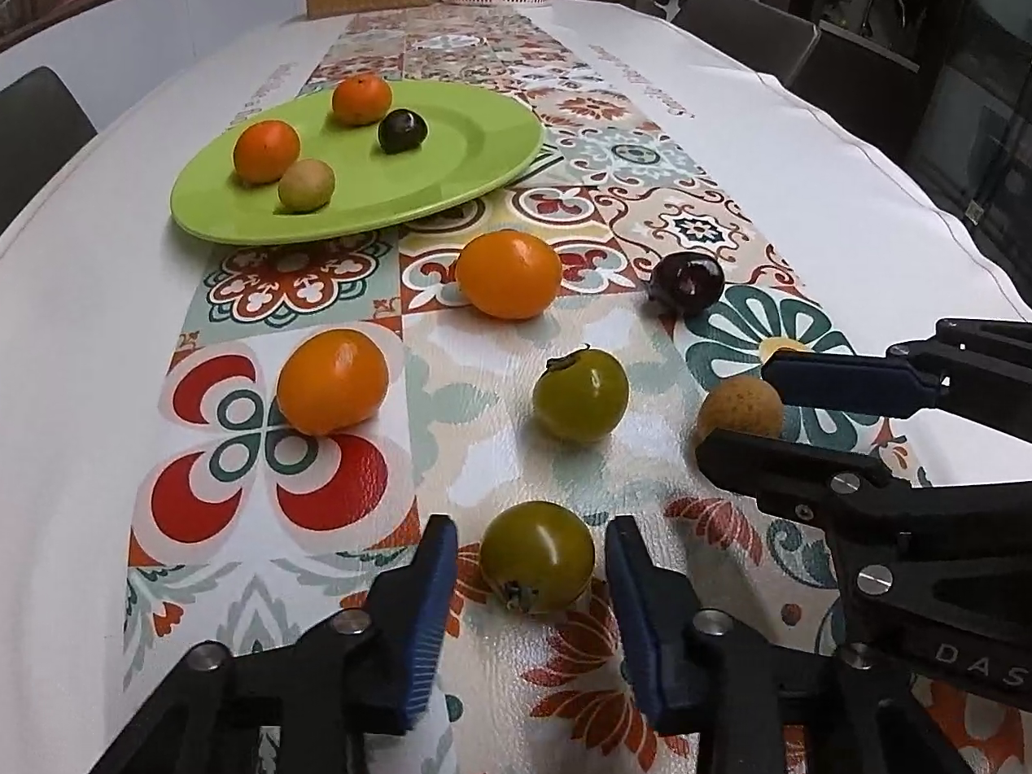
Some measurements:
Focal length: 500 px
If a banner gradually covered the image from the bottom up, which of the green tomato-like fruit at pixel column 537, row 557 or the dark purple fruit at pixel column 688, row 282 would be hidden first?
the green tomato-like fruit
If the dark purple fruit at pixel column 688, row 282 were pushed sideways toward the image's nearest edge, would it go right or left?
right
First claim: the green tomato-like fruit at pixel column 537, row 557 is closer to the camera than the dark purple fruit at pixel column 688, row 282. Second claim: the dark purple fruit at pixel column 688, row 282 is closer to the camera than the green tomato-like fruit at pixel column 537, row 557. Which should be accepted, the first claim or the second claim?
the first claim
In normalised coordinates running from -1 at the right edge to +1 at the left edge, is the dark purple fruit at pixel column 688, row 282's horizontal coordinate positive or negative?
negative
